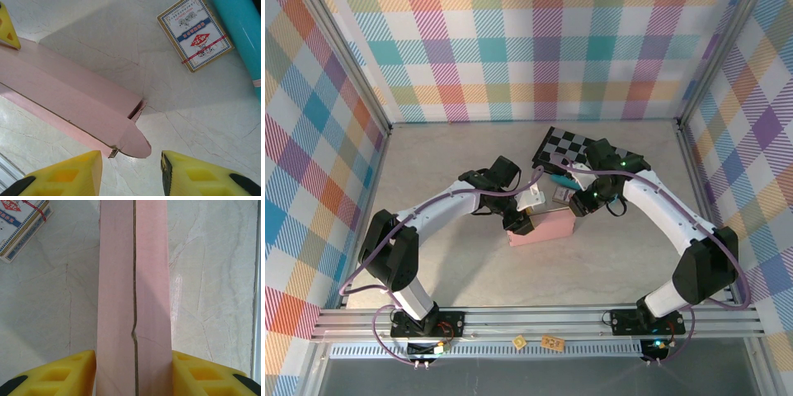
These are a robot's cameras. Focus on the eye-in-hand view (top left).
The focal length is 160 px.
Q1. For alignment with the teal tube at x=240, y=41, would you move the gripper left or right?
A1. right

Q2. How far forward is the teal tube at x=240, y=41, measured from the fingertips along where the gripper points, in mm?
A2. 132

